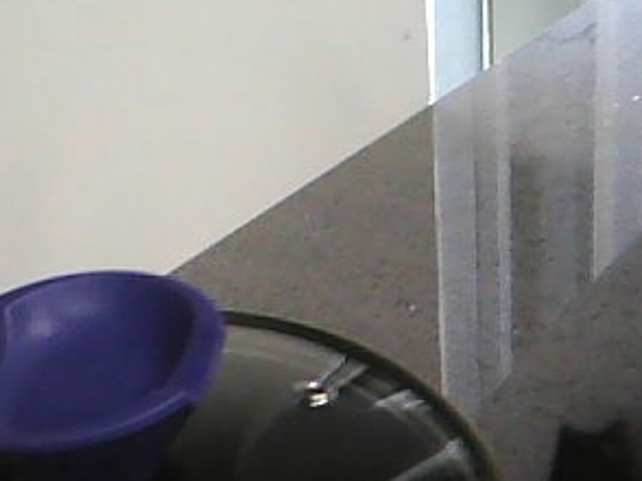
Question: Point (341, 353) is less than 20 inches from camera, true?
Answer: yep

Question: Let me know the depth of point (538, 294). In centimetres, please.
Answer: 60.7 centimetres

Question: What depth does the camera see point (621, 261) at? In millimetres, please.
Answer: 632 millimetres

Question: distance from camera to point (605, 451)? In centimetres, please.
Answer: 11.0 centimetres

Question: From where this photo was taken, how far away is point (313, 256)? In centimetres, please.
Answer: 65.5 centimetres

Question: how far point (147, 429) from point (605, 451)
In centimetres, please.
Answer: 10.3 centimetres

